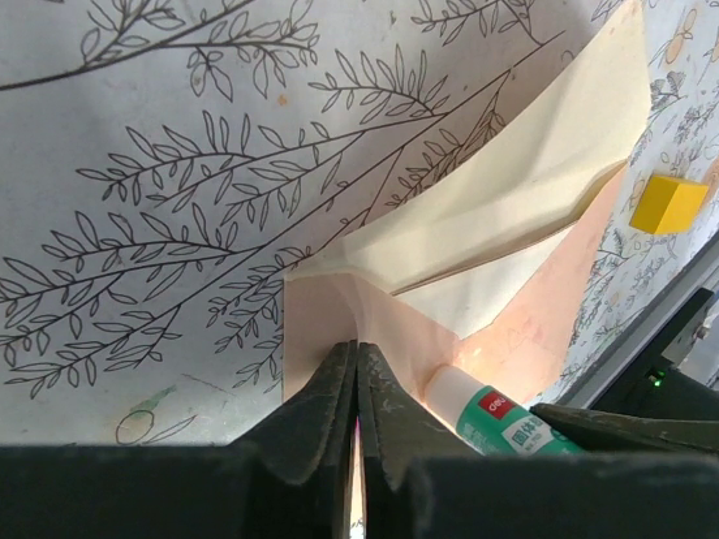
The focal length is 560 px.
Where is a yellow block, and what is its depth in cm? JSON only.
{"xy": [667, 210], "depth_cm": 24.8}
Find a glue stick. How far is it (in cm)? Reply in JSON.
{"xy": [498, 427], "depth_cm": 17.1}
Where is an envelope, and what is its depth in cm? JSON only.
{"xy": [452, 284], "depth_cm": 16.8}
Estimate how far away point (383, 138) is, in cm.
12.6
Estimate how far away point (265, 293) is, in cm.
12.3
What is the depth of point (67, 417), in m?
0.103
